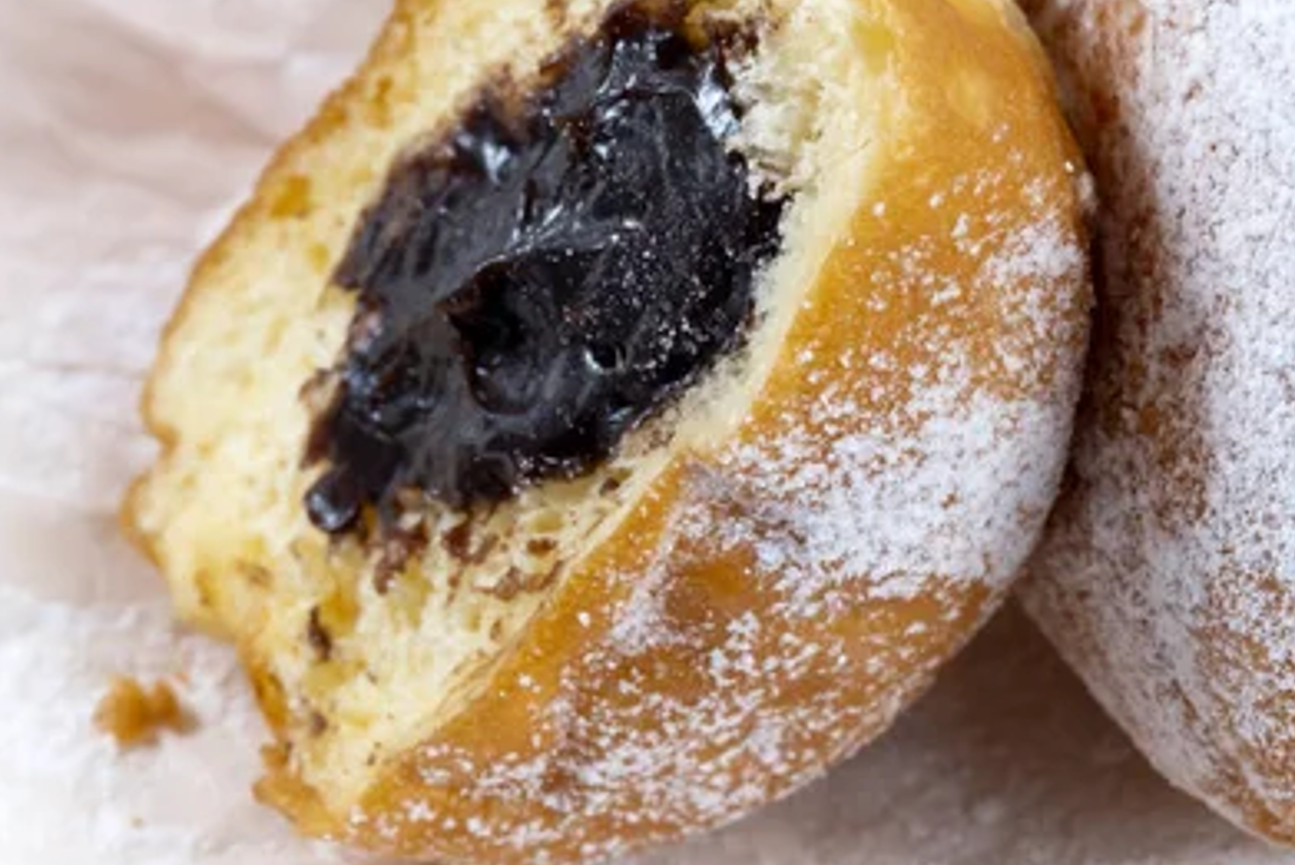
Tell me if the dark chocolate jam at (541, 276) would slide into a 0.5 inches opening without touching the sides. no
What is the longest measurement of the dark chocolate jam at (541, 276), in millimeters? approximately 42 millimeters
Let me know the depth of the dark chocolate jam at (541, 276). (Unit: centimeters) approximately 21.5 centimeters
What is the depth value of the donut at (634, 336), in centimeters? approximately 21.1 centimeters
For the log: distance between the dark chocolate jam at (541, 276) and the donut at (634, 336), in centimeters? approximately 0.9 centimeters
